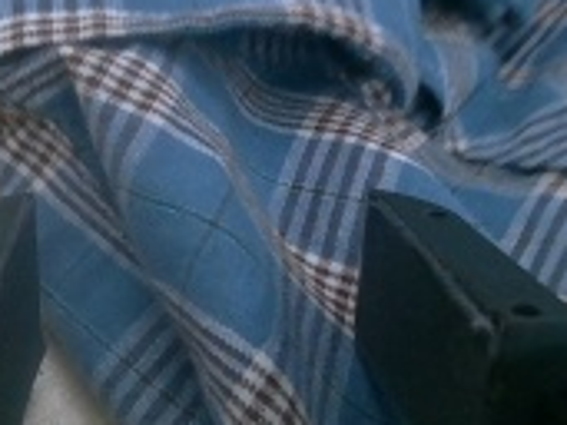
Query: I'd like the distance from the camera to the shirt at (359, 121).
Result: approx. 0.133 m
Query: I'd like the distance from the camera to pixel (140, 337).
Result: approx. 0.099 m
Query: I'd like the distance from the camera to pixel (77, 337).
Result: approx. 0.098 m
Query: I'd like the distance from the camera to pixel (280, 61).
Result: approx. 0.135 m
